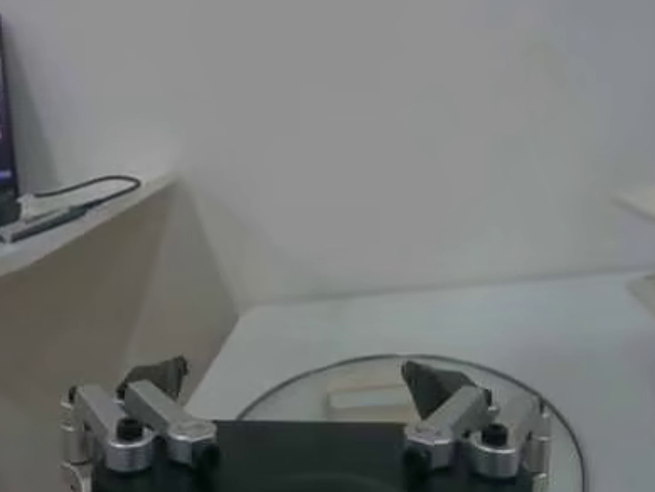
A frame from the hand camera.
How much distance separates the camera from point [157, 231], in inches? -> 30.5 inches
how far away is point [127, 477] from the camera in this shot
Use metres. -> 0.145 metres
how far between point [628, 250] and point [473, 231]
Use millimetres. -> 176 millimetres
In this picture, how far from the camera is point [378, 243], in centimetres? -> 73.0 centimetres
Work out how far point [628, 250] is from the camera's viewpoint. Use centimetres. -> 68.6 centimetres
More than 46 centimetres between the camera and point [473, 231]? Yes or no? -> yes
